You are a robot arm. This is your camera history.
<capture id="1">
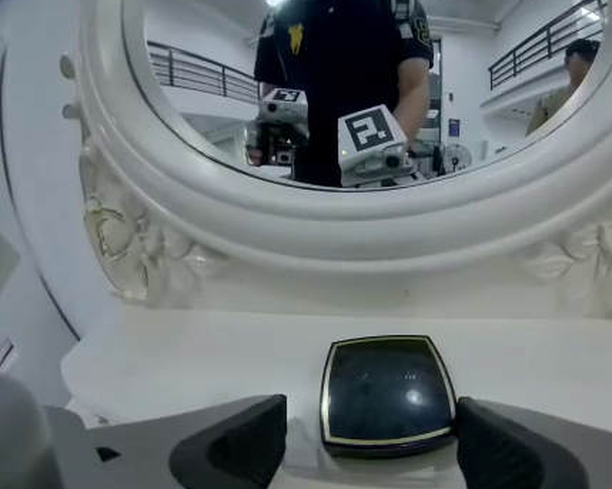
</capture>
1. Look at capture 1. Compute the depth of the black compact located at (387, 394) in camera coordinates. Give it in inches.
3.2 inches.
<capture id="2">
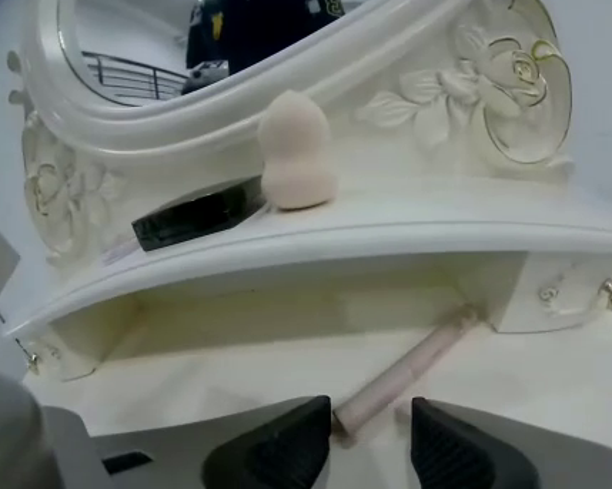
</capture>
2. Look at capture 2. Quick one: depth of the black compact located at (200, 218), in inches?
4.2 inches.
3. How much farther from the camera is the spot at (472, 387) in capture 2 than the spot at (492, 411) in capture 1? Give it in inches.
1.5 inches.
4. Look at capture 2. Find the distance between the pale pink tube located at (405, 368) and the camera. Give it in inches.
3.9 inches.
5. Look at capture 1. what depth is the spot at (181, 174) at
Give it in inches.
6.1 inches.
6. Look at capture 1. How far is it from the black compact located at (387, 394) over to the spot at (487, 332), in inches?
4.0 inches.
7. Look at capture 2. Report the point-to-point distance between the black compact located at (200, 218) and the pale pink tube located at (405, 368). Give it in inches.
5.3 inches.
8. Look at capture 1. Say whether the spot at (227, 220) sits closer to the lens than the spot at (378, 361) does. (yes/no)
No.
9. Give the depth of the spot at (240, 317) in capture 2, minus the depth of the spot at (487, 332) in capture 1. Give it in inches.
2.9 inches.
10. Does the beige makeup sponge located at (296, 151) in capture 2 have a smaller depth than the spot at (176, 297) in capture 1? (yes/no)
Yes.
